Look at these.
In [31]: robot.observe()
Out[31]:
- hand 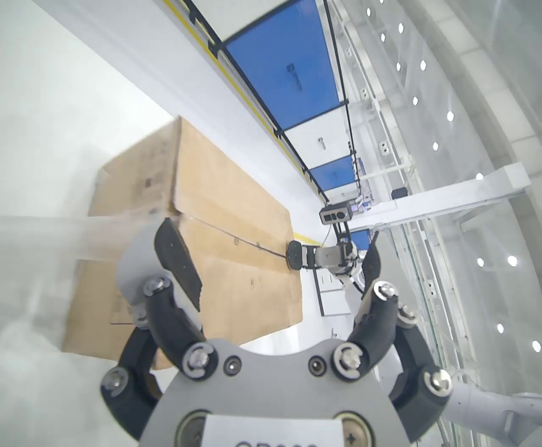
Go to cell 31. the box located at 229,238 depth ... 24 cm
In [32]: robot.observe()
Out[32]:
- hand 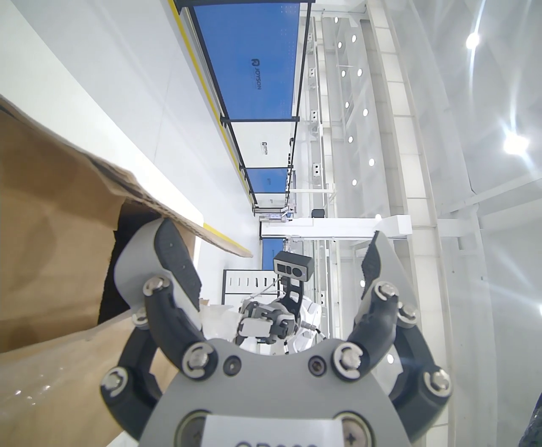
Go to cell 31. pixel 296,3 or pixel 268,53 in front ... pixel 296,3
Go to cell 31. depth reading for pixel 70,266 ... 23 cm
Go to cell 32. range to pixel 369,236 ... 525 cm
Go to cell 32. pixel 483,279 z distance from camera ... 345 cm
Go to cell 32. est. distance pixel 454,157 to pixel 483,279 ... 243 cm
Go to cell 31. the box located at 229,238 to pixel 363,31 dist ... 822 cm
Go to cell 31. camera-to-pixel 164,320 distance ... 7 cm
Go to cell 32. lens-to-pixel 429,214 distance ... 457 cm
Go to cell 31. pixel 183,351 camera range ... 6 cm
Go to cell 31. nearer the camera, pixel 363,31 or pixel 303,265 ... pixel 303,265
